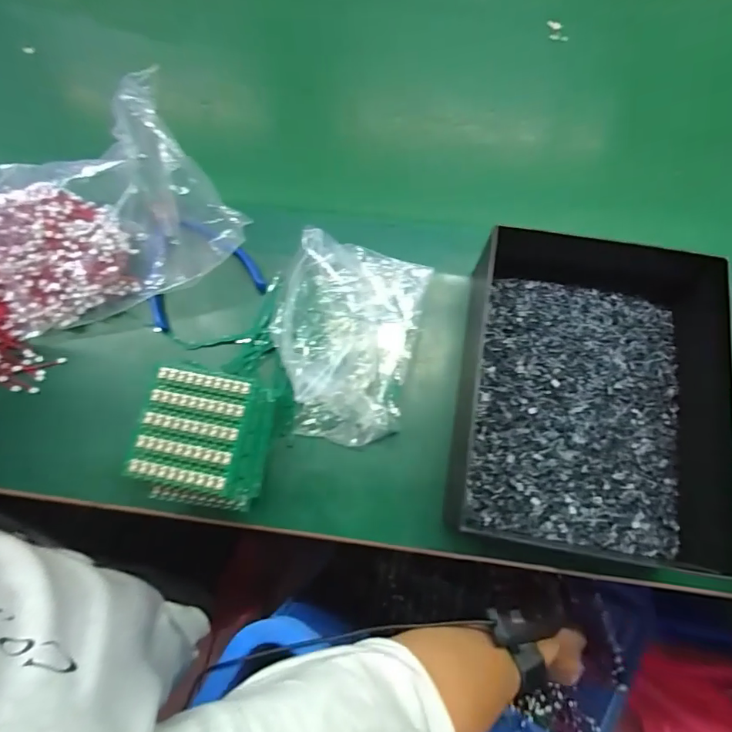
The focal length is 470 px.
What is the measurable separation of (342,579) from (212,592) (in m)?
0.215

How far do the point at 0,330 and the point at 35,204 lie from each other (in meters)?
0.122

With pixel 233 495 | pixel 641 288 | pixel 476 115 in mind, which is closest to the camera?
pixel 233 495

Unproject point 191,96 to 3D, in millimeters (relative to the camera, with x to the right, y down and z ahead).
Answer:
(-273, -421, 716)

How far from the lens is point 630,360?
0.387 metres

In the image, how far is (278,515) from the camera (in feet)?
1.304

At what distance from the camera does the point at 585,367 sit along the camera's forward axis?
38.3 cm

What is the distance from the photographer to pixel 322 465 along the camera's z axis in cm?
41.3

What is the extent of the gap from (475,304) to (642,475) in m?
0.197

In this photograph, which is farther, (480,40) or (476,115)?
(476,115)

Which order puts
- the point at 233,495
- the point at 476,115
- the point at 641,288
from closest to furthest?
the point at 233,495, the point at 641,288, the point at 476,115

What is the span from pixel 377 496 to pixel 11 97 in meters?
0.900

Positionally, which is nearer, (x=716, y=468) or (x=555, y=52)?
(x=716, y=468)

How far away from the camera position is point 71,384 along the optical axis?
430mm

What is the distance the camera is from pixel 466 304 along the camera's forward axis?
1.453 feet

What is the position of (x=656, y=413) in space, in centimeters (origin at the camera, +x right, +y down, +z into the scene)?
(23.6, 3.8, 38.0)

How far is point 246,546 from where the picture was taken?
0.583m

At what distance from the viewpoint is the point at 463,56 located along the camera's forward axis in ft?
1.951

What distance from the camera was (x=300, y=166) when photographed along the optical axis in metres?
0.764

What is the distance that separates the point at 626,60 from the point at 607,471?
51.4 cm

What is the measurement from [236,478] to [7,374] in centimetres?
25.0

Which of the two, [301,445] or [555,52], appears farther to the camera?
[555,52]

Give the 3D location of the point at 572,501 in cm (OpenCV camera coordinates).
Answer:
(15.9, 10.3, 36.3)
